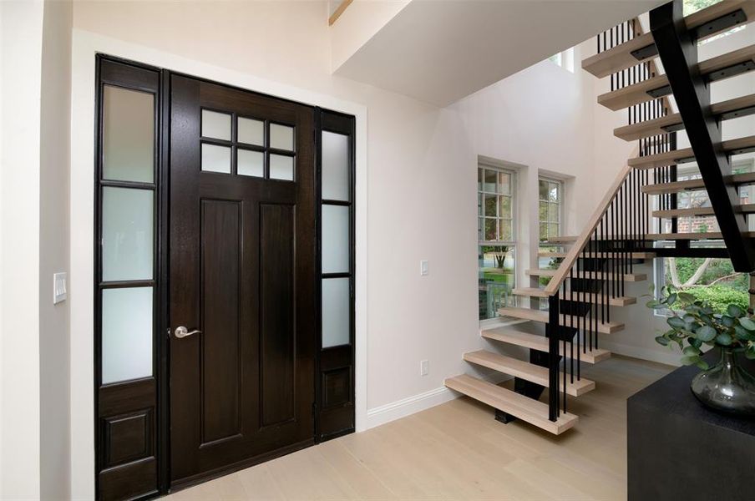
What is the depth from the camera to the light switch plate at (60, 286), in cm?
152.0
